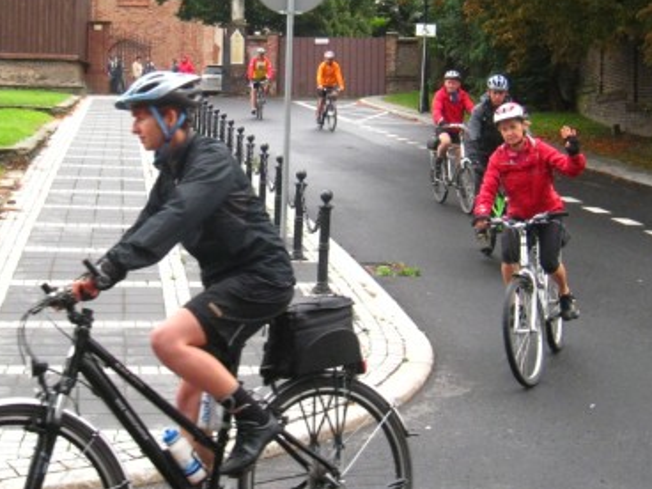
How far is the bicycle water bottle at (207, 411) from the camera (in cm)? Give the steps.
Opposite edges: (212, 397), (206, 433)
Physical span ≈ 13.2 cm
Span in pixels = sqrt((212 - 206)^2 + (433 - 397)^2) = 36 px
Focal length ≈ 1230 px
Depth = focal length * physical span / span in pixels = 1230 * 13.2 / 36 = 451.0 cm
